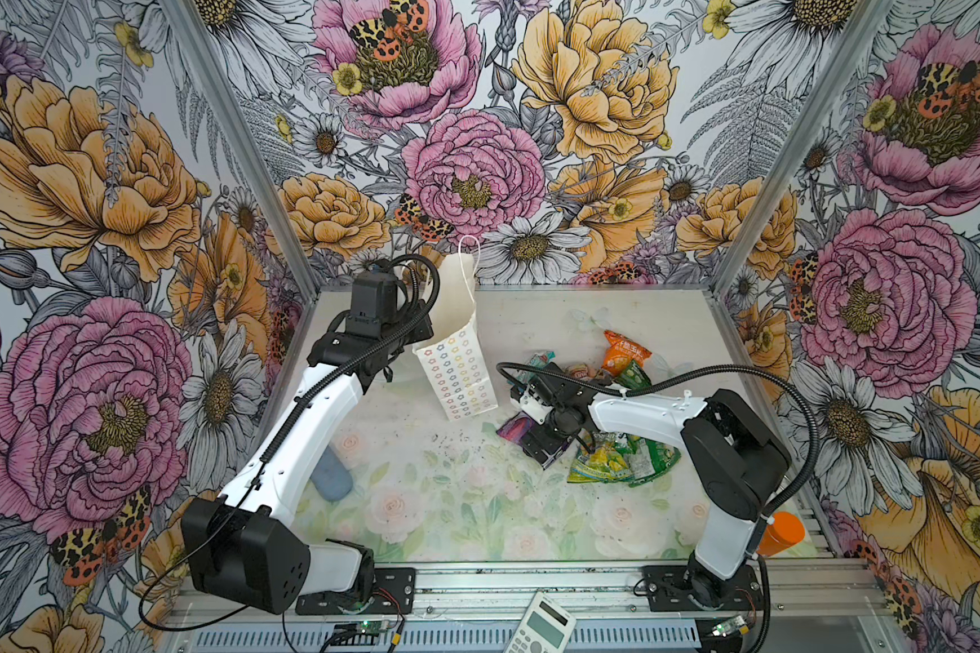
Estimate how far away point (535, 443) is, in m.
0.84
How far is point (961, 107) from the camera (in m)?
0.62
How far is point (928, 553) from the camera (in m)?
0.68
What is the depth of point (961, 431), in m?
0.62
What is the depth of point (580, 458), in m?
0.90
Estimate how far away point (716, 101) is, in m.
0.89
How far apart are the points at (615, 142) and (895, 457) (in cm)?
79.1
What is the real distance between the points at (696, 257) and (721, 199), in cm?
19.2
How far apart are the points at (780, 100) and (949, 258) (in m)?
0.45
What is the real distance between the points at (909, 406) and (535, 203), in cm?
81.8
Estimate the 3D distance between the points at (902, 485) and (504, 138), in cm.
98.1
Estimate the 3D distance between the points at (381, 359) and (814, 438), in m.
0.53
